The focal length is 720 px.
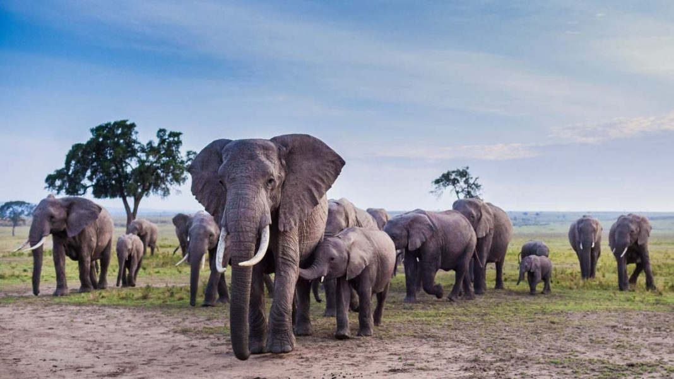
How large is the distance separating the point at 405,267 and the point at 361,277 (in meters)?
5.31

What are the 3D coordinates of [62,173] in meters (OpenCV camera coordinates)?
(-18.72, -1.07, 48.94)

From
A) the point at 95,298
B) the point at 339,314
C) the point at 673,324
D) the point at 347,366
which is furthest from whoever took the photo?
the point at 95,298

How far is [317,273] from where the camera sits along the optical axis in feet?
35.6

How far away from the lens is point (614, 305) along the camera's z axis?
1642 centimetres

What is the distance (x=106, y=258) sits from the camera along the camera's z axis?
20.5 m

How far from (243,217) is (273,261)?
71.3 inches

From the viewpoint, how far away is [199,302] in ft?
54.8

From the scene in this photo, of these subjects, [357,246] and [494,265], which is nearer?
[357,246]

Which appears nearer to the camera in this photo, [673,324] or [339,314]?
[339,314]

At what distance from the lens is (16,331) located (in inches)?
496

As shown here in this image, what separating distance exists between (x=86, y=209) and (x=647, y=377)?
14390 mm

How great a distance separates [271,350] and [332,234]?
5935 mm

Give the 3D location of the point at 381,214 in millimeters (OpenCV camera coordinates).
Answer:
(1652, 914, 26672)

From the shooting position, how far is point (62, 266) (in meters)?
18.4

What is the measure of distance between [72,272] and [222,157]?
1840 cm

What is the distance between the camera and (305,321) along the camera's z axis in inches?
464

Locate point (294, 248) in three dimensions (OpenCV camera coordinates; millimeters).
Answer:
(-613, 845, 10336)

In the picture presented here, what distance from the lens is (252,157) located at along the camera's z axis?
947cm

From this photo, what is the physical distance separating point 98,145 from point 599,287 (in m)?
37.5

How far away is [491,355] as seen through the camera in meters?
10.2

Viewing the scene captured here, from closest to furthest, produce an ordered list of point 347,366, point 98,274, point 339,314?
point 347,366, point 339,314, point 98,274

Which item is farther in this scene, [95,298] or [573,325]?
[95,298]
